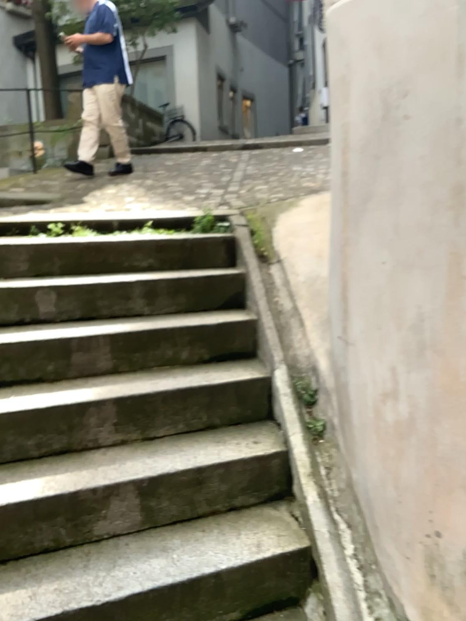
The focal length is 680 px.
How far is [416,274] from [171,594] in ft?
3.60

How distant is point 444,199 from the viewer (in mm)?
1676

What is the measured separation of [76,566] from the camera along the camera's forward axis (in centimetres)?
193

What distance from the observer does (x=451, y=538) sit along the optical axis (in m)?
1.66

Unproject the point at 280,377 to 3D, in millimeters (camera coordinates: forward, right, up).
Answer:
(2606, 185, -259)

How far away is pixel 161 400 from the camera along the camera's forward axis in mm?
2530

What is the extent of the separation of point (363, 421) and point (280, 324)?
111cm

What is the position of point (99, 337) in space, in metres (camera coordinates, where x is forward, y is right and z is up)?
(2.77, -0.55, -0.11)

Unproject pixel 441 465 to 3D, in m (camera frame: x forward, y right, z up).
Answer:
(1.68, 0.52, -0.38)

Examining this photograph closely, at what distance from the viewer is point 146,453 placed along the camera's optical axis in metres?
2.37

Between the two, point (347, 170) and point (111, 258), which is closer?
point (347, 170)

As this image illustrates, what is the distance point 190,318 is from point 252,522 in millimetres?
1055

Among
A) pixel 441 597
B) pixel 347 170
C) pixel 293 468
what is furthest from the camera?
pixel 293 468

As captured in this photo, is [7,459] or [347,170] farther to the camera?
[7,459]

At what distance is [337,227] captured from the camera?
191 centimetres

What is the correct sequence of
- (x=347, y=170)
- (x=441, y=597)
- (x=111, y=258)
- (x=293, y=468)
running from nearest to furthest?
(x=441, y=597), (x=347, y=170), (x=293, y=468), (x=111, y=258)

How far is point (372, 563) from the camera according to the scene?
1990 millimetres

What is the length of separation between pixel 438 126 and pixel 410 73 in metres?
0.17

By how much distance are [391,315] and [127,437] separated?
3.77 ft

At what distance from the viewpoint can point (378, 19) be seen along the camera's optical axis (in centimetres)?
179

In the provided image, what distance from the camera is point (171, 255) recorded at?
351 centimetres

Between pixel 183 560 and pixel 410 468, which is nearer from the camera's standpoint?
pixel 410 468

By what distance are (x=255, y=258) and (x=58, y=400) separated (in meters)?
1.44
